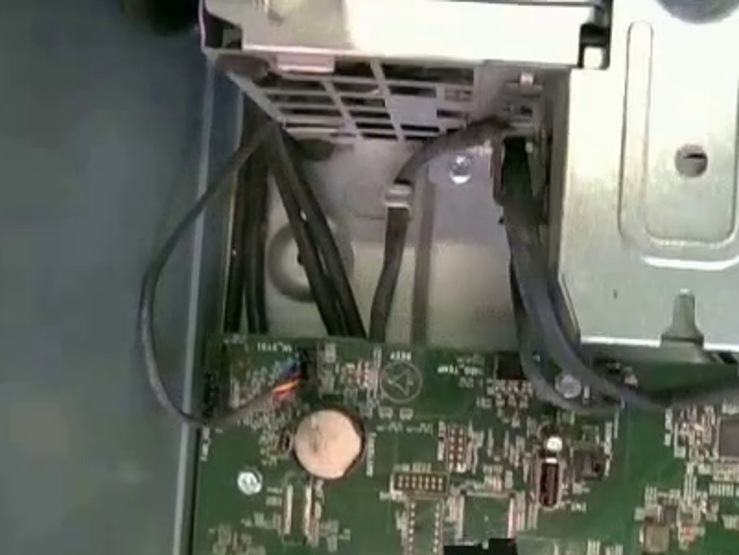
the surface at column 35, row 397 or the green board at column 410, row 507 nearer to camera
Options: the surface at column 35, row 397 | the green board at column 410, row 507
the surface at column 35, row 397
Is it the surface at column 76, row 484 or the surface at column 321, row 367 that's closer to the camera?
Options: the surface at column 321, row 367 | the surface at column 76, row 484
the surface at column 76, row 484
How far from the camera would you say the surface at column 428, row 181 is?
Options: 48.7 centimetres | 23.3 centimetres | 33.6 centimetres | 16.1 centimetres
23.3 centimetres
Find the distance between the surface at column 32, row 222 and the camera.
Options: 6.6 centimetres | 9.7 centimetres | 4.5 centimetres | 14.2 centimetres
14.2 centimetres
